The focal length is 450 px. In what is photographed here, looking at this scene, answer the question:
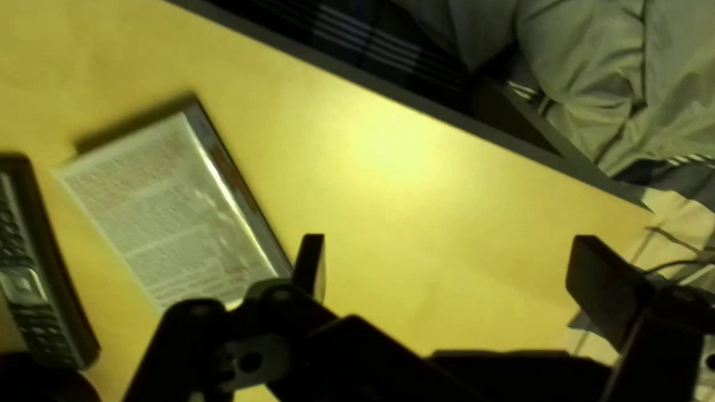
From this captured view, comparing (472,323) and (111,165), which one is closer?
(111,165)

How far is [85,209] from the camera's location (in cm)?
32.2

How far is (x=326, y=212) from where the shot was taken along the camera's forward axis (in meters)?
0.346

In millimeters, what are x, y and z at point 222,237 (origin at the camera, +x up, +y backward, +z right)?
(-27, -326, -97)

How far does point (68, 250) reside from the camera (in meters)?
0.373

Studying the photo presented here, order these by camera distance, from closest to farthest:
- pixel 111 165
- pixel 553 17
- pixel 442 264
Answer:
pixel 111 165 → pixel 442 264 → pixel 553 17

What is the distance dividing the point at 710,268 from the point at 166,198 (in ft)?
3.016

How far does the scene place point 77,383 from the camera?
42.4cm

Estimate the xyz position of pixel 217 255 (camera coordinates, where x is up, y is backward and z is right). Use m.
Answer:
(-0.040, -0.334, -0.103)

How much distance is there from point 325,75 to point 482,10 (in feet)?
1.340

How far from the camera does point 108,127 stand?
12.79 inches

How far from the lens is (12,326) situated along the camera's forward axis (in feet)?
1.363

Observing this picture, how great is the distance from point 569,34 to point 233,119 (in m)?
0.527

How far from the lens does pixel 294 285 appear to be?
0.122m

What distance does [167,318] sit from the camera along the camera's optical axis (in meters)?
0.105

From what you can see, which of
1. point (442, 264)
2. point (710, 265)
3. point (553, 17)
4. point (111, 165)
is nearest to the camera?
point (111, 165)

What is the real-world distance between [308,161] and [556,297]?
22.9 cm

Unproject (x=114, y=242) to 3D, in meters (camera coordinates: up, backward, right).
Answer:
(-0.031, -0.333, -0.178)

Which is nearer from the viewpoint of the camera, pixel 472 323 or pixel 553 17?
pixel 472 323

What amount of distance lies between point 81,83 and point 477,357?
324 mm

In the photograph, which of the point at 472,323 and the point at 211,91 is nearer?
the point at 211,91

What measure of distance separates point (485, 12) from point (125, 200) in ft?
1.698

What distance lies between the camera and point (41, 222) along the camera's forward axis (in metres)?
0.349
